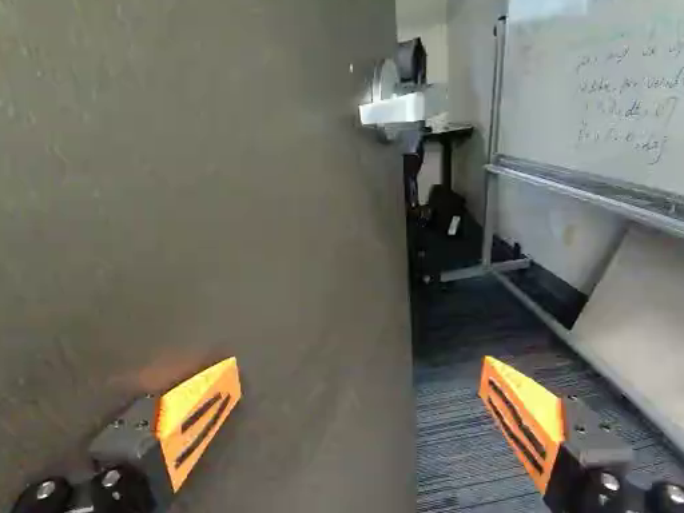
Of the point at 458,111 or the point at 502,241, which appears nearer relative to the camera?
the point at 502,241

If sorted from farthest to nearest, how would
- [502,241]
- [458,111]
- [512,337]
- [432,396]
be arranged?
[458,111], [502,241], [512,337], [432,396]

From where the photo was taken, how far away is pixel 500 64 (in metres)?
1.423

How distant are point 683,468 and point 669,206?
0.742 meters

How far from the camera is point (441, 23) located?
264.3 centimetres

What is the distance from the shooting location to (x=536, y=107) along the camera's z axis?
1230 millimetres

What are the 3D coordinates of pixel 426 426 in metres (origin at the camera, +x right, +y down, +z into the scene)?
(0.293, 0.591, 1.027)

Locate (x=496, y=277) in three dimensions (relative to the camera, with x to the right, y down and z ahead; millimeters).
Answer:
(849, 116, 1715)

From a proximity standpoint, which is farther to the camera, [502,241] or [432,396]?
[502,241]

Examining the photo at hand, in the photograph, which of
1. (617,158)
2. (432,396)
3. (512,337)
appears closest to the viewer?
(617,158)

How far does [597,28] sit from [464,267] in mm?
1323

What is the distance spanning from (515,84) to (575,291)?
3.234ft

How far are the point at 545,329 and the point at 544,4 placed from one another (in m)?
1.234

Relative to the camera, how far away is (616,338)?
3.521ft

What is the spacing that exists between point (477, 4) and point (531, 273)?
5.752ft

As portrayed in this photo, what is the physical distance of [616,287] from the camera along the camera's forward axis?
1.091 meters

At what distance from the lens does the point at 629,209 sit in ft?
2.729

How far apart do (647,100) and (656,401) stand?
88.7cm

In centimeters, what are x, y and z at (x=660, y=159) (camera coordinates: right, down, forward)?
(79.5, -24.2, 77.7)

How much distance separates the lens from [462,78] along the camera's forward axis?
98.83 inches

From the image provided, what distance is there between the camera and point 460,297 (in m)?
1.728

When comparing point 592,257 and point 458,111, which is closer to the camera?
point 592,257

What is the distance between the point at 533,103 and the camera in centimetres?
124.3
